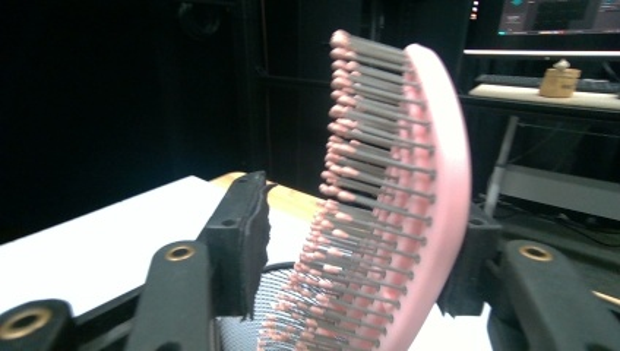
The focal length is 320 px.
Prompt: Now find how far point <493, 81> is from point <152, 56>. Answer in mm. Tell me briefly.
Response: As the crow flies, point <152, 56> to point <493, 81> is 1255 mm.

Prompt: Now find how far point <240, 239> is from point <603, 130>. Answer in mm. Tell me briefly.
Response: As the crow flies, point <603, 130> to point <240, 239> is 1690 mm.

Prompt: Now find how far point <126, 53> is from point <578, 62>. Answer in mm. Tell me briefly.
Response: As the crow flies, point <578, 62> to point <126, 53> is 1598 mm.

